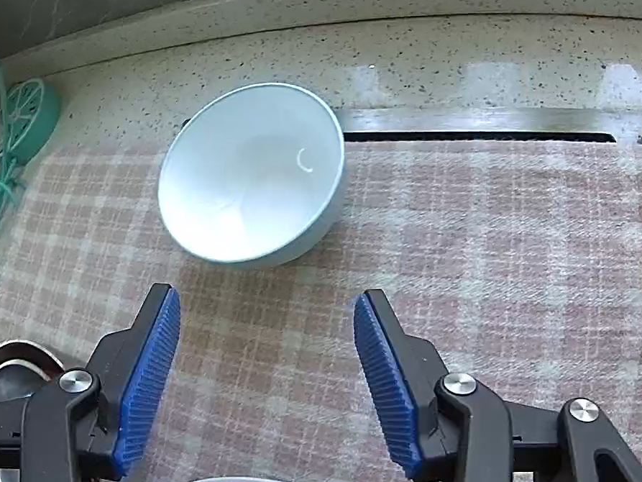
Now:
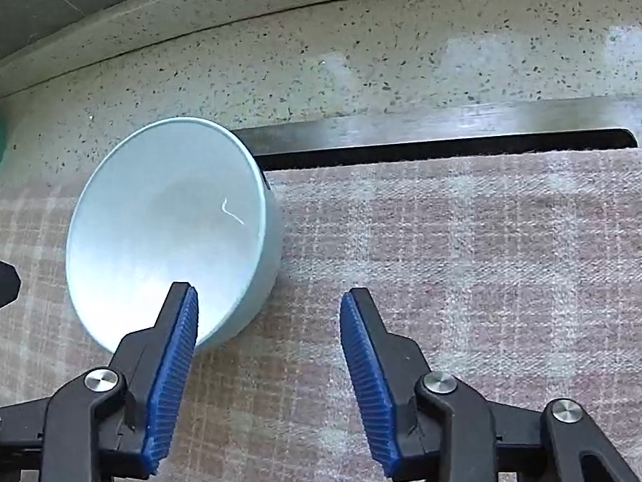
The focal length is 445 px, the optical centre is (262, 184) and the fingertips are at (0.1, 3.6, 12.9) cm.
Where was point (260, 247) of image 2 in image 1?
[333, 189]
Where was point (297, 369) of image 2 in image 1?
[345, 293]
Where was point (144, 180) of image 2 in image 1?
[236, 131]
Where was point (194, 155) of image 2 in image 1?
[286, 114]
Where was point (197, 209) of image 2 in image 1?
[279, 158]
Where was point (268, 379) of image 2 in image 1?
[319, 302]
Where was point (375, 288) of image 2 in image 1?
[412, 232]
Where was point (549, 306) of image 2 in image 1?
[545, 250]
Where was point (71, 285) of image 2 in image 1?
[147, 221]
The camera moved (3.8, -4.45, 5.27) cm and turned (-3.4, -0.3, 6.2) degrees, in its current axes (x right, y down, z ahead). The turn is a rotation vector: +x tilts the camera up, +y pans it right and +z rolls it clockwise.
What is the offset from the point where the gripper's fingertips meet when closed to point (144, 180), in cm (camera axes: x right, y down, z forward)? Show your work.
Same point in image 1: (236, 131)
Lens distortion: small
With the camera's turn undone = (236, 131) rotated by (3.4, 0.3, -6.2) degrees = (231, 107)
Shift in x = 231 - 144 = 87 px
Pixels from centre = 231 - 262 = -31 px
Depth = (focal length * move right - pixels from centre * move ahead) / shift = (445 * 3.8 - (-31) * 5.27) / 87 = (1691 - (-163.37)) / 87 = 1854.37 / 87 = 21.3 cm
Right of the camera ≈ -5.8 cm
Down from the camera ≈ -0.2 cm
Offset = (right, down, depth) - fingertips = (-5.8, -0.2, 21.3) - (0.1, 3.6, 12.9) = (-5.9, -3.8, 8.4) cm
If I closed now, would that point be between the fingertips? no
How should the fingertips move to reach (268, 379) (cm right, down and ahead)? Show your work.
Same point in image 1: (319, 302)
Lens distortion: too large to triangulate
Estimated depth ≈ 19.9 cm
Right of the camera ≈ 0.3 cm
Down from the camera ≈ 9.4 cm
Offset = (right, down, depth) - fingertips = (0.3, 9.4, 19.9) - (0.1, 3.6, 12.9) = (0.2, 5.8, 7.0) cm
If I closed now, would that point be between the fingertips? no
